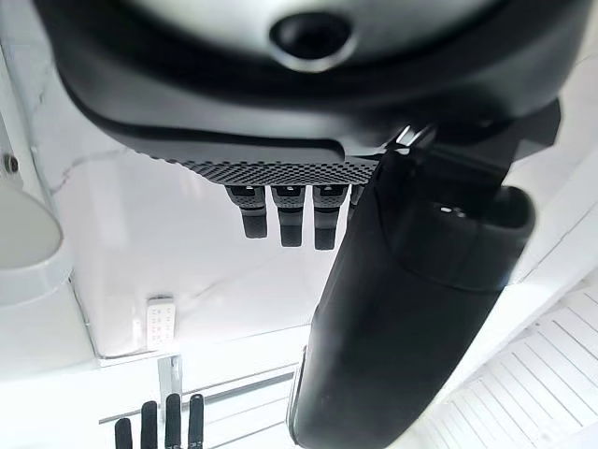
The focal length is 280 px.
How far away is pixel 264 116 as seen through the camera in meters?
0.055

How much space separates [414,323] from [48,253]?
35.8 cm

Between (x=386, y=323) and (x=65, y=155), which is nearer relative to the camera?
(x=386, y=323)

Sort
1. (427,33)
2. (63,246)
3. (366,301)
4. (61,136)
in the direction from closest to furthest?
(427,33) → (366,301) → (63,246) → (61,136)

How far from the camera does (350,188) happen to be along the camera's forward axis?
0.485ft

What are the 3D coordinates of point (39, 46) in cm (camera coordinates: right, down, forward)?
(-38.4, -26.8, 39.1)

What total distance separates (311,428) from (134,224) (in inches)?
26.55

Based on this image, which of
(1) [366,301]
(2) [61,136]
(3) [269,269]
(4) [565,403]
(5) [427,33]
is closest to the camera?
(5) [427,33]

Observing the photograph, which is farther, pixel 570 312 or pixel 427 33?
pixel 570 312

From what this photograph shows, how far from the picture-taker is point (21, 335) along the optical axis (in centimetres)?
49.6

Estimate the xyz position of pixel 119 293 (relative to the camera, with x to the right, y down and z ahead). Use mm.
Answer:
(-499, 148, 737)

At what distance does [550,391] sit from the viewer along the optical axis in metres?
1.468

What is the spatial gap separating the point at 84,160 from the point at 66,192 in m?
0.077

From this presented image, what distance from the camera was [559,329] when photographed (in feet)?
4.848

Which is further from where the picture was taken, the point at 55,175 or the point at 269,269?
the point at 269,269

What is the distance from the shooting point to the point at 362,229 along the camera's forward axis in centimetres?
6.4

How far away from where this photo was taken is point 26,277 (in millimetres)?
257

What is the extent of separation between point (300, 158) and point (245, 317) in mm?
1064

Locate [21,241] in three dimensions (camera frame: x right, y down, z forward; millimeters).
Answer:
(-279, 5, 271)

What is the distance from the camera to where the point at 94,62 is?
48mm

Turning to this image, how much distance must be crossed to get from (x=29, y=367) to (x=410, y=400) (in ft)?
2.424

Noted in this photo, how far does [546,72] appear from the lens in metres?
0.044

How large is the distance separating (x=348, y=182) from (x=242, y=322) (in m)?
1.061
